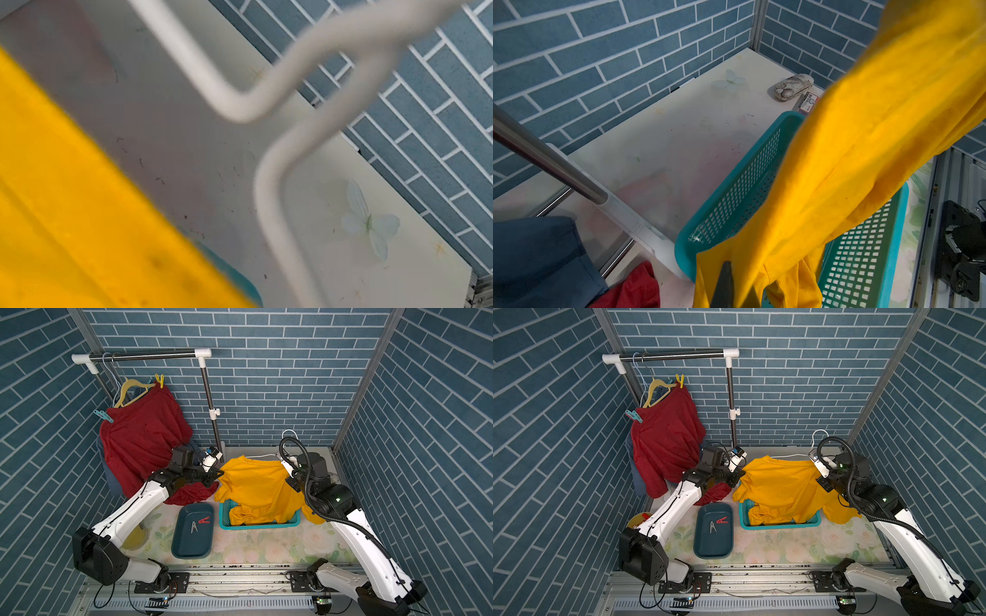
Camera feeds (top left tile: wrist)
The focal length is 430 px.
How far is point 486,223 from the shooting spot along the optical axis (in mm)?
613

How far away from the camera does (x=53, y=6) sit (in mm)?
548

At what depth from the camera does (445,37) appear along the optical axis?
1.651 feet

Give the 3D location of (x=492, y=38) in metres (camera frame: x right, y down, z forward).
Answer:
(0.290, -0.129, 0.468)

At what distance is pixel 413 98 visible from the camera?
0.57 meters

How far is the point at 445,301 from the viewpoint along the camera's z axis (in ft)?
2.02

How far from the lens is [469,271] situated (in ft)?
2.20

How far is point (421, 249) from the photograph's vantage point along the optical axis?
25.17 inches

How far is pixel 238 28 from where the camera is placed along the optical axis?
68.2cm

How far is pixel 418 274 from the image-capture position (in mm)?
615
